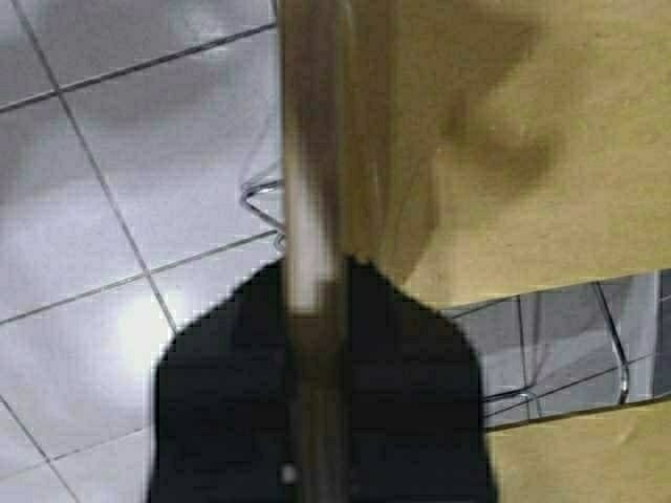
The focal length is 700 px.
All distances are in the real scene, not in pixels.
1. how far pixel (253,221) from pixel (607,399)
~0.831 metres
2. how far pixel (470,319) from pixel (489,357)
~0.105 metres
3. how far pixel (80,455) from pixel (99,181)
~0.457 metres
